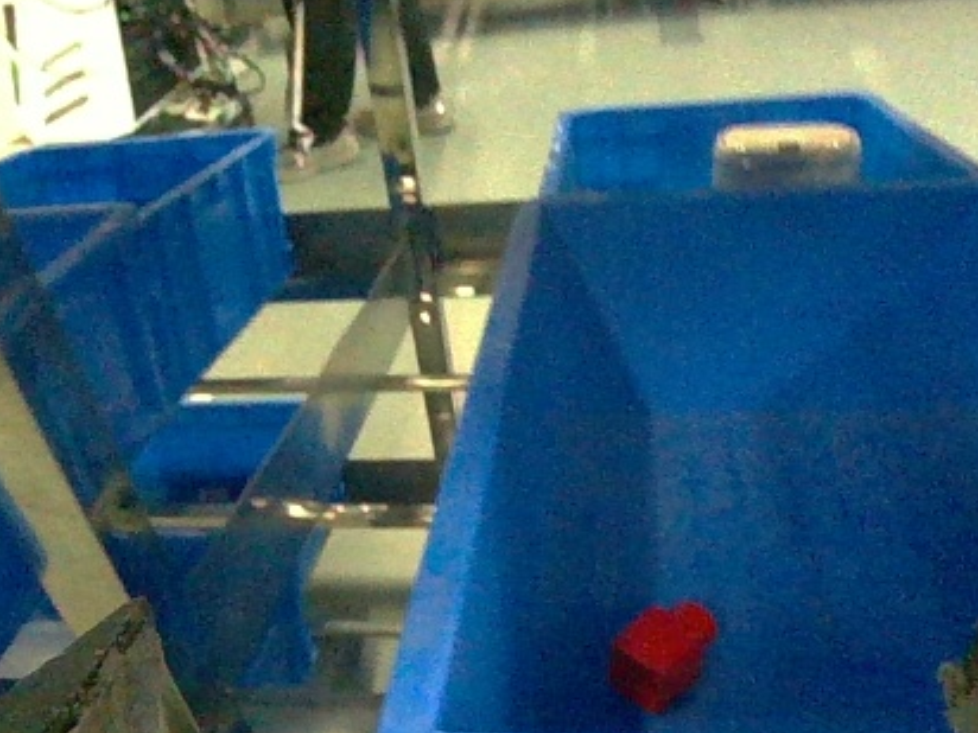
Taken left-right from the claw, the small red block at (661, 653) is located 82 mm to the right.
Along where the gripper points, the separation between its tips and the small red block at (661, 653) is 270 mm.
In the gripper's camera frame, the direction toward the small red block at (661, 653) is down.
